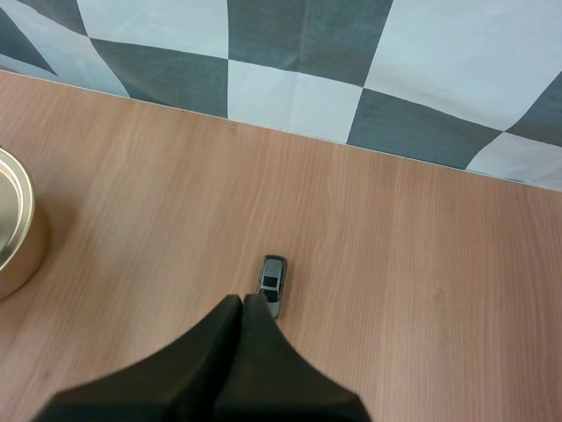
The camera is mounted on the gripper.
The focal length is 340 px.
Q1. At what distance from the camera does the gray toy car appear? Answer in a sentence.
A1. Measured from the camera, the gray toy car is 35.1 cm away.

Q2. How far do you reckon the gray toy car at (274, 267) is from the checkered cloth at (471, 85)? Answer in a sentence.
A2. As the crow flies, the gray toy car at (274, 267) to the checkered cloth at (471, 85) is 26.7 cm.

